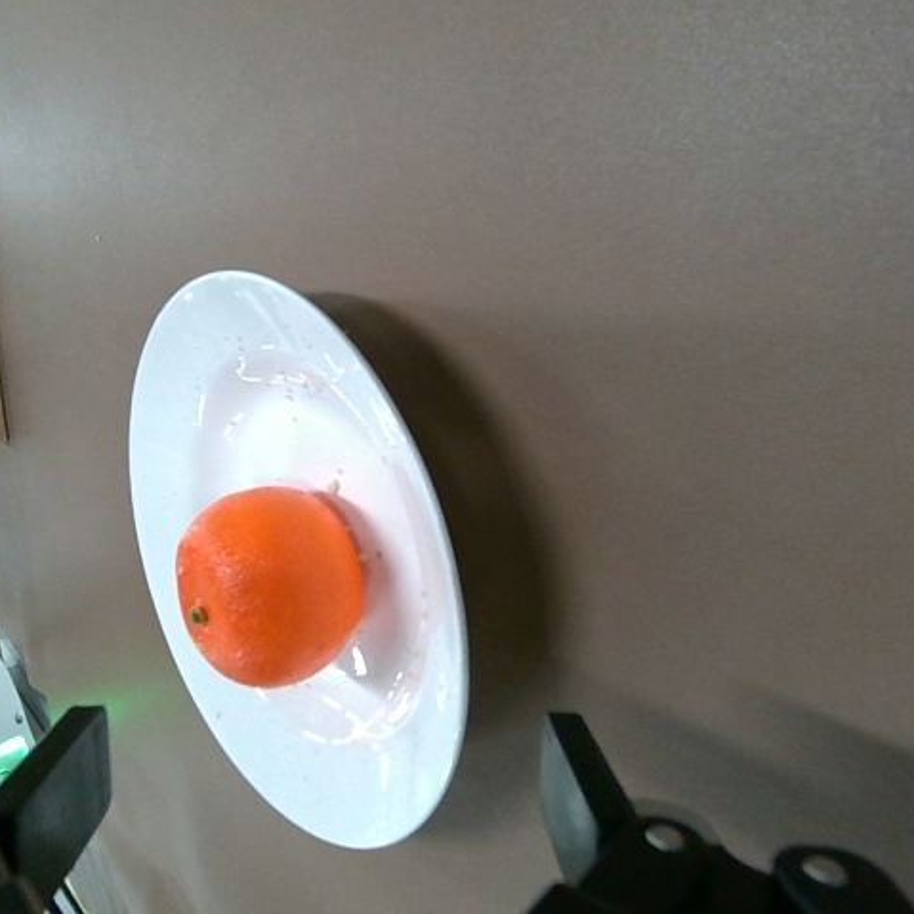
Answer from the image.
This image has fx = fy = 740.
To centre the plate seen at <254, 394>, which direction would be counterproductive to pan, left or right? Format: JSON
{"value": "right"}

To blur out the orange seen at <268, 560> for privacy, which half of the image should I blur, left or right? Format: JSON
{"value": "left"}

